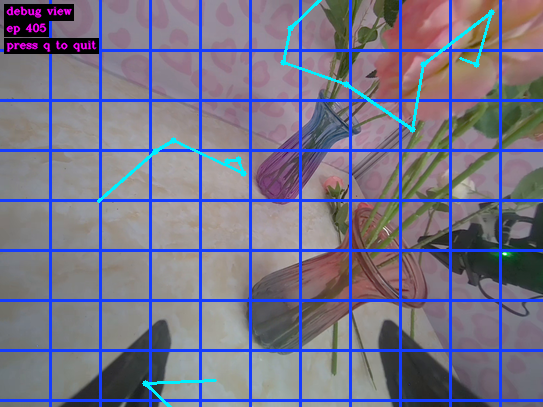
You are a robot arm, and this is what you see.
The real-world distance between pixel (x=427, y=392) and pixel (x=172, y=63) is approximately 59.1 centimetres.
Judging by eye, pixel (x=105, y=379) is 6.6 centimetres from the camera.
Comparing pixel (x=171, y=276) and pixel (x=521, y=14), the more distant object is pixel (x=171, y=276).
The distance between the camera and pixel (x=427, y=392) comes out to 6.6 centimetres.
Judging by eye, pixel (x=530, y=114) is 14.6 centimetres from the camera.
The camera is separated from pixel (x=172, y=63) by 48.6 centimetres.
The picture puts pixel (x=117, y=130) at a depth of 38.2 centimetres.
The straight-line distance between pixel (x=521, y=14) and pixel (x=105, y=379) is 17.7 centimetres.
